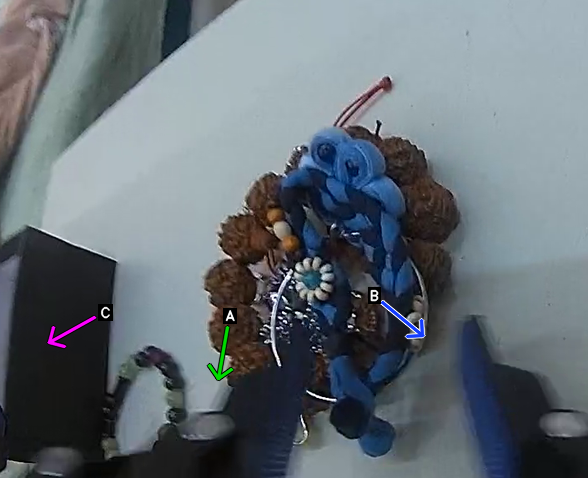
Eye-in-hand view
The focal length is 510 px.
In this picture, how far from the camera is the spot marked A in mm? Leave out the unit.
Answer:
202
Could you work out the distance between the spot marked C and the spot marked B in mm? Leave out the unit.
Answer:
189
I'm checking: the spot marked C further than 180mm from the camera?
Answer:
Yes.
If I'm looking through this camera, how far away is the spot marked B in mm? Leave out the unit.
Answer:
136
